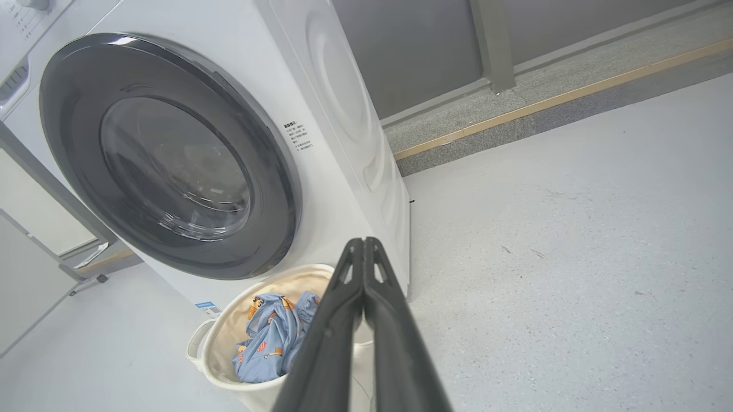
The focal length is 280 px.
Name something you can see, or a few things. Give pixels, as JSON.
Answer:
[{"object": "basket", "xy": [229, 378]}, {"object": "stand", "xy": [35, 274]}]

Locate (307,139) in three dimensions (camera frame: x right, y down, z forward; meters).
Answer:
(-0.090, -0.103, 0.453)

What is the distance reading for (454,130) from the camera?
1079 mm

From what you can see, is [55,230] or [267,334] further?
[55,230]

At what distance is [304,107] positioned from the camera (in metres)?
0.42

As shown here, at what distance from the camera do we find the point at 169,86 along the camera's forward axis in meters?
0.41

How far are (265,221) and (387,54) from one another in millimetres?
981

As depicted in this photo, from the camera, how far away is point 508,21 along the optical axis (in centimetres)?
110.6

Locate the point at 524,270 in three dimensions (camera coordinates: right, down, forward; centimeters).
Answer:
(36.2, 15.1, 62.6)

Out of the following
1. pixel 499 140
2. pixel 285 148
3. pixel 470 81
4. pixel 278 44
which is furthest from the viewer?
pixel 470 81

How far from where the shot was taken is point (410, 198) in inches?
40.59

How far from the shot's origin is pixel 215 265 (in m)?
0.62

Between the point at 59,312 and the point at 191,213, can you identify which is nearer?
the point at 191,213

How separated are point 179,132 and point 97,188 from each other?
238mm

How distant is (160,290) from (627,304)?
1697 millimetres

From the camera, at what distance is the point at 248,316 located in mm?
574

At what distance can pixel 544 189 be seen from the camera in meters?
0.80

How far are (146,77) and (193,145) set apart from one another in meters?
0.14
